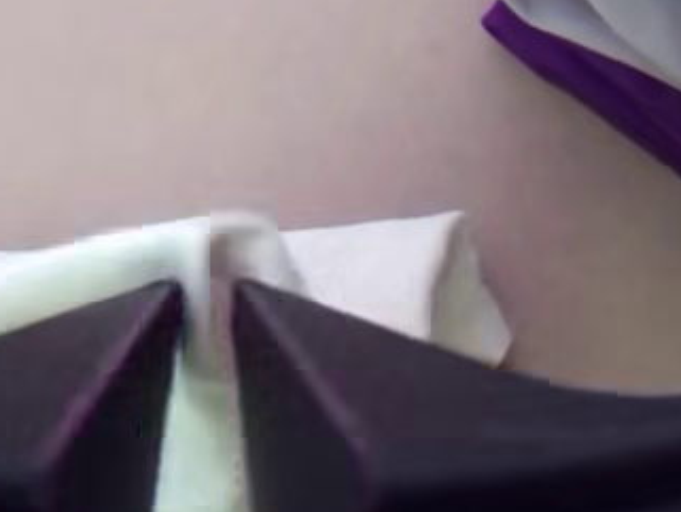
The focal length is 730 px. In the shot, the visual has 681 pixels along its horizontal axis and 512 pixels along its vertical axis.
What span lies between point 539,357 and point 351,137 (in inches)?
3.65

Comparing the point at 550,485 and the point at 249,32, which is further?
the point at 249,32

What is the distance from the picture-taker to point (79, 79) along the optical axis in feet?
0.81

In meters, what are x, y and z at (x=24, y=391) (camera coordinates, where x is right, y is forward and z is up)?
(-0.026, 0.056, -0.012)

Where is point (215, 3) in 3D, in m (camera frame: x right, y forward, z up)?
(-0.043, 0.244, 0.089)

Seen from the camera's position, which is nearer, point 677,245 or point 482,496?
point 482,496

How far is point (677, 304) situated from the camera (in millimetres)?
216

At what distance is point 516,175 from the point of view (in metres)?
0.23

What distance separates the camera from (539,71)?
0.22 metres

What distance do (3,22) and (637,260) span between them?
0.25 metres

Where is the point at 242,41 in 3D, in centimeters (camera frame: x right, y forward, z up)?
(-3.3, 24.1, 7.3)

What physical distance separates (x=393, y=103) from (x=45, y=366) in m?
0.18

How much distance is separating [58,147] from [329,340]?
0.649 feet

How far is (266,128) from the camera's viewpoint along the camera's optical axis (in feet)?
0.78

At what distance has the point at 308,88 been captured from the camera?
0.24m

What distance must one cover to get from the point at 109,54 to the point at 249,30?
0.05m

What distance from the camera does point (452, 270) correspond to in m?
0.18

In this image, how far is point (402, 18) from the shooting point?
0.24 metres

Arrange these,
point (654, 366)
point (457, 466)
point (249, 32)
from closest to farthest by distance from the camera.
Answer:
point (457, 466), point (654, 366), point (249, 32)

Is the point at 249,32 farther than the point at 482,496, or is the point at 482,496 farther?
the point at 249,32

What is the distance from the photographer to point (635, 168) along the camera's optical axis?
0.730ft

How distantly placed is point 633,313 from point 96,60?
8.01 inches

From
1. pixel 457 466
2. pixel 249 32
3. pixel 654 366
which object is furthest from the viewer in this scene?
pixel 249 32
